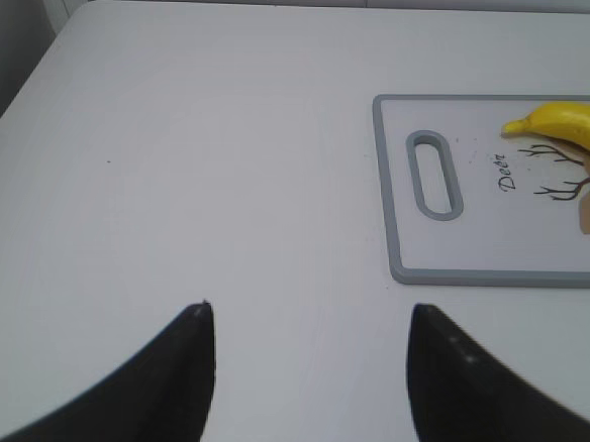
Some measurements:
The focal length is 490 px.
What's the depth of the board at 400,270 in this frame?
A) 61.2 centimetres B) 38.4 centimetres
B)
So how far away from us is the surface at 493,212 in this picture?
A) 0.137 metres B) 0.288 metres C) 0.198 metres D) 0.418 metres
D)
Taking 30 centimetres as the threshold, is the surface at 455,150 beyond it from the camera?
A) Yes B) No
A)
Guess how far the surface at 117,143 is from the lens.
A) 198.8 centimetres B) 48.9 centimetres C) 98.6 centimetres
B)
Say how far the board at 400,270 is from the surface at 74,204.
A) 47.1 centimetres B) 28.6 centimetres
B)
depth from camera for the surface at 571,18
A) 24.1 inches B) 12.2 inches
A)
